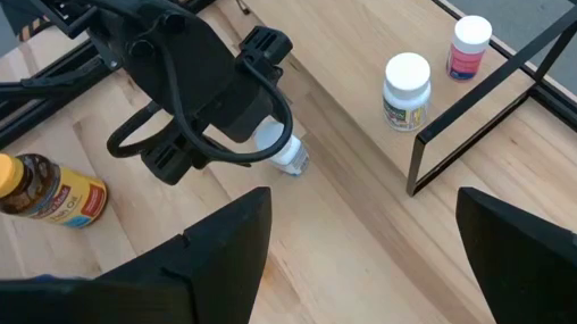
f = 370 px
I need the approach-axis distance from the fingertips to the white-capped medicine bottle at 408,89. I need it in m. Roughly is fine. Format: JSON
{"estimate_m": 0.26}
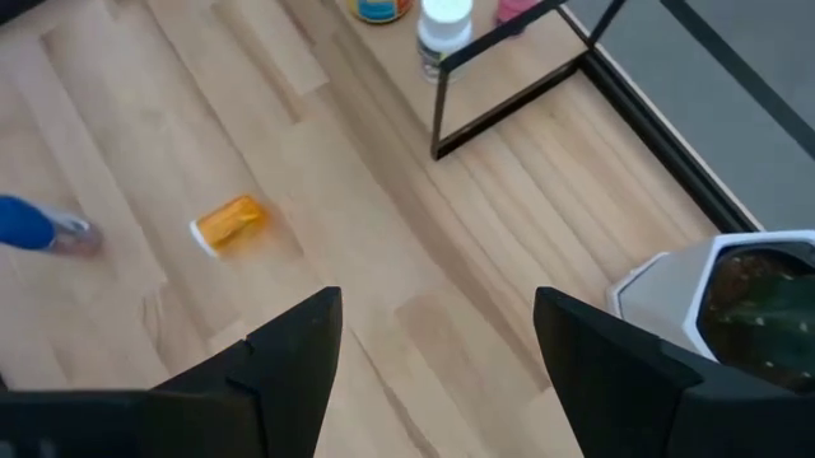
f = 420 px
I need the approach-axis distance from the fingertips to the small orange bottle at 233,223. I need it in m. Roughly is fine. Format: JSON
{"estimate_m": 0.31}
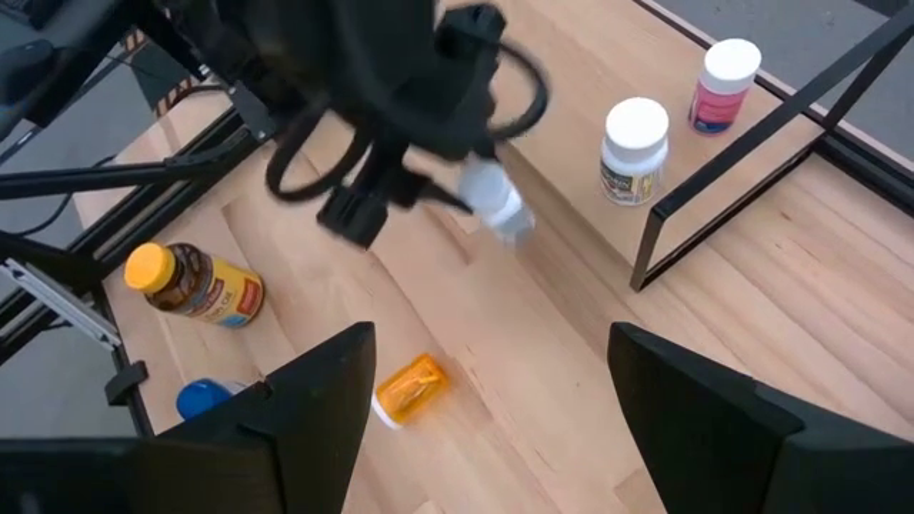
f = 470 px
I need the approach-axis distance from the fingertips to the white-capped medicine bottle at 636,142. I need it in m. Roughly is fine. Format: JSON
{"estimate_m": 0.25}
